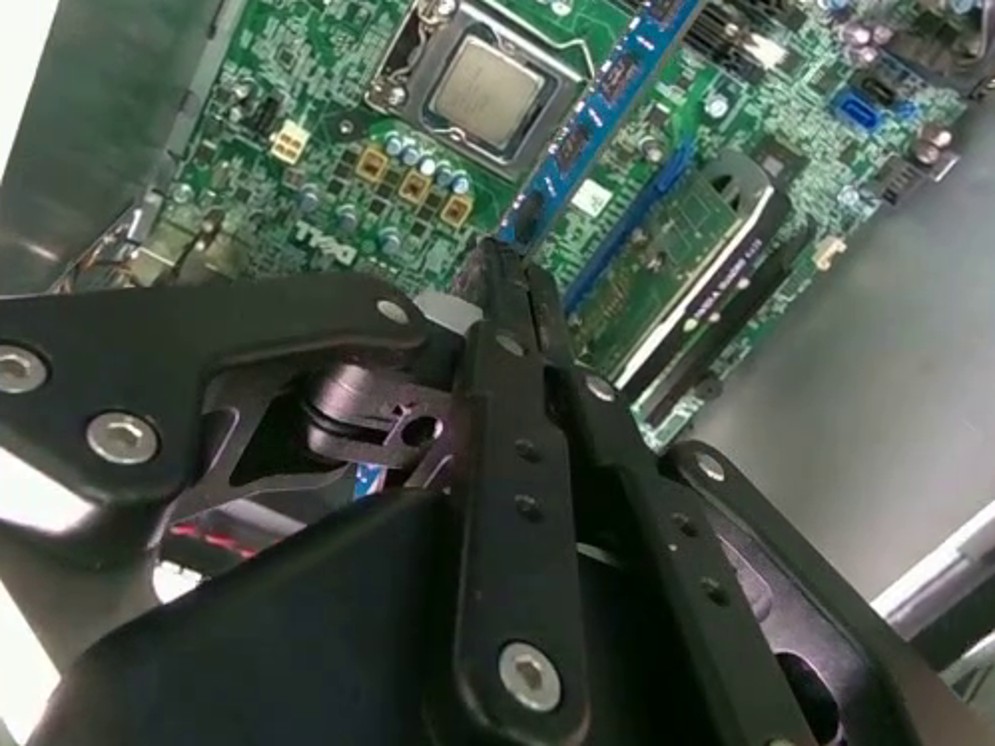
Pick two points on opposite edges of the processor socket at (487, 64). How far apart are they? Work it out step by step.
True size ≈ 4.9 cm
Edge pixels: (447, 141), (514, 14)
Apparent size = √((514 - 447)² + (141 - 14)²) = 144 px
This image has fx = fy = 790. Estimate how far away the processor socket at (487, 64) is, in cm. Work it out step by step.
Distance = focal length × true size / apparent size = 790 × 4.9 / 144 = 26.9 cm
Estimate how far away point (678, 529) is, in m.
0.096
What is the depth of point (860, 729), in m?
0.092
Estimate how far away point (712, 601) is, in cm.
8.5
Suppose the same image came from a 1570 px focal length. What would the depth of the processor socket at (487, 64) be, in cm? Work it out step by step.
Distance = focal length × true size / apparent size = 1570 × 4.9 / 144 = 53.4 cm
